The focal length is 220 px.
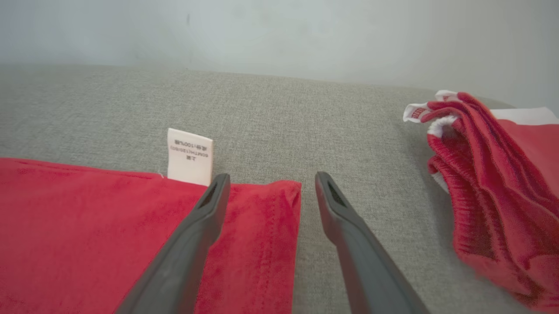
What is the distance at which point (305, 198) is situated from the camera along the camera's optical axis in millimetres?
140

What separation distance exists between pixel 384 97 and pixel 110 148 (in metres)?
0.25

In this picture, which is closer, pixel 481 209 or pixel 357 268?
pixel 357 268

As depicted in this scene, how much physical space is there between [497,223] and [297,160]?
0.384 ft

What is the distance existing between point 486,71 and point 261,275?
472 mm

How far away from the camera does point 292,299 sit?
105 mm

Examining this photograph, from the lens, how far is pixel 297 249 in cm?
12.1

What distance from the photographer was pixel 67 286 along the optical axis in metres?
0.10

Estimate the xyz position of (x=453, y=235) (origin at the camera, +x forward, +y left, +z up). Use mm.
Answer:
(118, -99, -35)

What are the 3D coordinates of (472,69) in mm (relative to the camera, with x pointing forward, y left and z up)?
(336, -318, 170)

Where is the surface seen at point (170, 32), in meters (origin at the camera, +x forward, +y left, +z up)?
(0.343, 0.175, 0.229)

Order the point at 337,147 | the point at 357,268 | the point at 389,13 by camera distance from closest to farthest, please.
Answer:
the point at 357,268, the point at 337,147, the point at 389,13

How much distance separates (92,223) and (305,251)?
12.2 centimetres

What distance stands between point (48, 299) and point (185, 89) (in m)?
0.19

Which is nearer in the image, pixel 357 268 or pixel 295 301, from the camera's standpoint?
pixel 357 268

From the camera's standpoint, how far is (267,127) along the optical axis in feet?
0.59

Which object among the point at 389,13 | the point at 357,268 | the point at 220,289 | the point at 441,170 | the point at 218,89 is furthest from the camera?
the point at 389,13

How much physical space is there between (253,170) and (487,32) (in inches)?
16.05

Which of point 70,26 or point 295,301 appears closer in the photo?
point 295,301

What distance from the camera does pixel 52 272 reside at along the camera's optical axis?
0.10 meters

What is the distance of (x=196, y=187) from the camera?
133mm

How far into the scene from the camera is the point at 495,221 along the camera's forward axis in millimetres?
103

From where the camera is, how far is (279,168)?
0.15 meters
